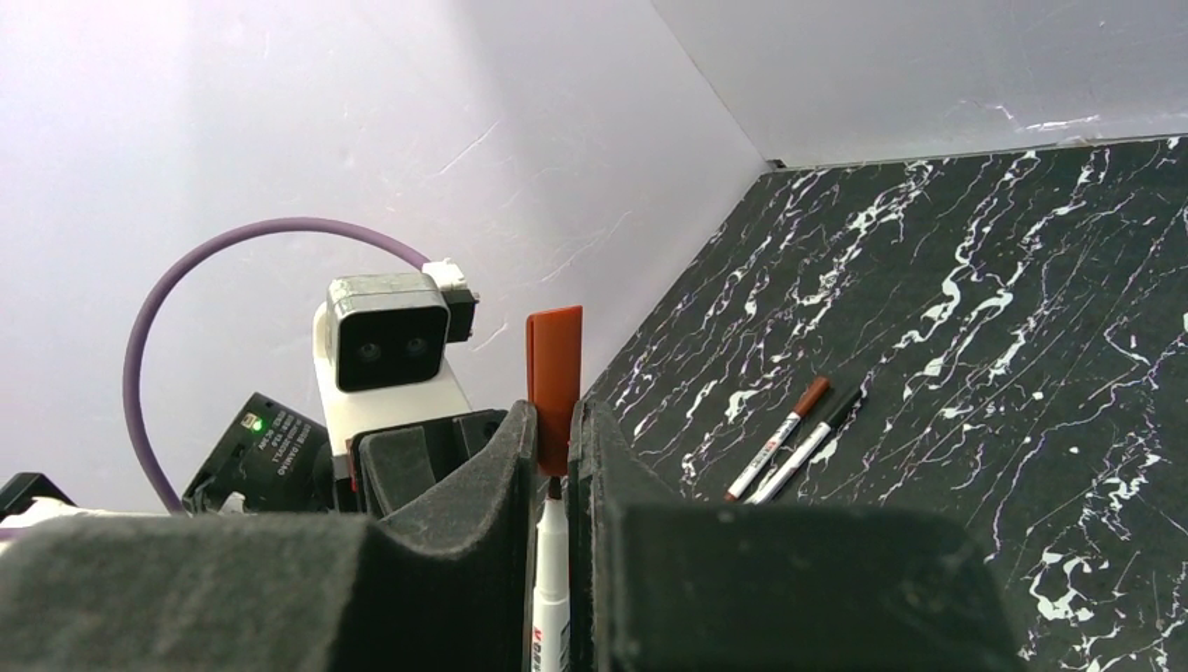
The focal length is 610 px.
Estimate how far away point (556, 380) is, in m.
0.141
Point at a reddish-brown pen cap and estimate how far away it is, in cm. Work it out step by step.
Location: (555, 325)
Opposite edges: (554, 310), (554, 475)
Span in pixels = 475 − 310 = 165 px
Physical span ≈ 3.8 cm
Depth = focal length × physical span ÷ span in pixels = 610 × 3.8 ÷ 165 = 14.0 cm
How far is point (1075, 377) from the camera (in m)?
0.409
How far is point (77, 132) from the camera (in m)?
0.586
